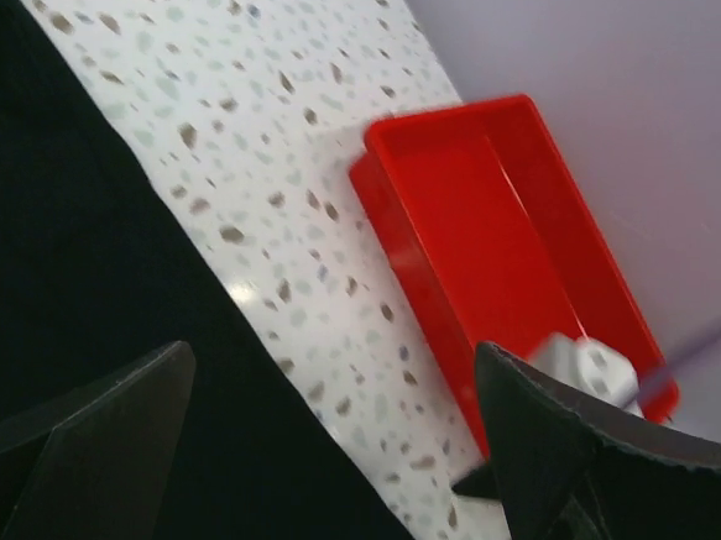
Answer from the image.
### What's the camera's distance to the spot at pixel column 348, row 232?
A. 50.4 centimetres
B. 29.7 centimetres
A

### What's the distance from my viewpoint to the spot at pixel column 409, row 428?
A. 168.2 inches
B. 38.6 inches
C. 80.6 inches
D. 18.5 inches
D

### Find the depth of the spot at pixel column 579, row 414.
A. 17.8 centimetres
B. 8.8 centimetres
B

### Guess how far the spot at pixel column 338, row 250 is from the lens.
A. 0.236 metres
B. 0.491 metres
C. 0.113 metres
B

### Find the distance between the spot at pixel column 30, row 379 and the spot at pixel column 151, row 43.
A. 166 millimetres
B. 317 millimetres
B

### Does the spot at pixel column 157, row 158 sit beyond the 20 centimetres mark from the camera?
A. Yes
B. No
A

